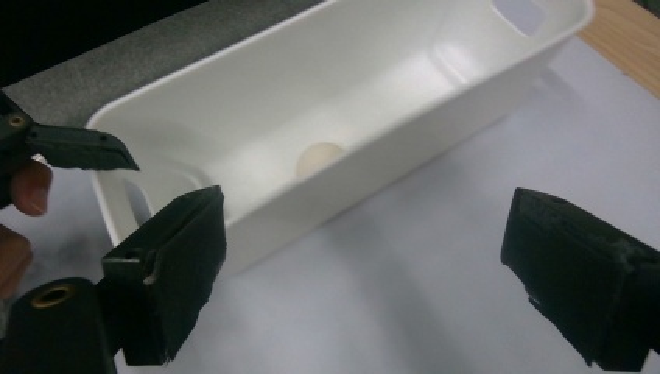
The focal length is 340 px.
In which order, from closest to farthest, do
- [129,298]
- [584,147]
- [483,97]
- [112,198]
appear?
[129,298] < [112,198] < [483,97] < [584,147]

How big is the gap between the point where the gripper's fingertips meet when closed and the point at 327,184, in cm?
6.8

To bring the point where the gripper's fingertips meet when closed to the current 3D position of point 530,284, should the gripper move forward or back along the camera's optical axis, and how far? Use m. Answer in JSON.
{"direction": "back", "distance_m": 0.030}

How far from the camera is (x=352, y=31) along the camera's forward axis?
0.231 m

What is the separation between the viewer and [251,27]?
4.079 ft

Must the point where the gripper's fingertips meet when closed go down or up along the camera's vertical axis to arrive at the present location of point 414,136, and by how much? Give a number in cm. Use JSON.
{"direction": "up", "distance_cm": 3.5}

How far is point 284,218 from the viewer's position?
187 millimetres

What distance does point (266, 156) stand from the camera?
274mm

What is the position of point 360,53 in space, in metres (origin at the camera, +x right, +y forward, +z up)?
(0.023, 0.255, 0.100)

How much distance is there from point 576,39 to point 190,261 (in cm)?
36.0

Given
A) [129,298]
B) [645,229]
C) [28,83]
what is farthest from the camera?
[28,83]

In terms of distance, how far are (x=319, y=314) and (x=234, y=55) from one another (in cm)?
17.1

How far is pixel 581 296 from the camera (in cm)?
6.8

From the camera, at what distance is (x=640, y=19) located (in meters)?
0.317

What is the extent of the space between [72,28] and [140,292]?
4.406ft

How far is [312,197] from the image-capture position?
0.595 ft

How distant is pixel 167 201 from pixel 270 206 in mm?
99

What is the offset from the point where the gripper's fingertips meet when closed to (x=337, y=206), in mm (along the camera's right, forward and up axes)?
(-4, 110, -6)

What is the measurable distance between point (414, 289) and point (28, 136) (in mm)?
225

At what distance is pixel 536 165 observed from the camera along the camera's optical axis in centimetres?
25.3

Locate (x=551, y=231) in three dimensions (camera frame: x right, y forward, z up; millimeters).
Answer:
(49, 74, -10)

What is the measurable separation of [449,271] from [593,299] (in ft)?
0.560

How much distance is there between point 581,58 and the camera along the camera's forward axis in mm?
285

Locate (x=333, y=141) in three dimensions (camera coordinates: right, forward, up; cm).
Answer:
(0.4, 27.3, 3.7)

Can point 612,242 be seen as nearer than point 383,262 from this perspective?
Yes

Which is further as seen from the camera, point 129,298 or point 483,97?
point 483,97

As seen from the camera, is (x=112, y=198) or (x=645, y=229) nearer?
(x=112, y=198)
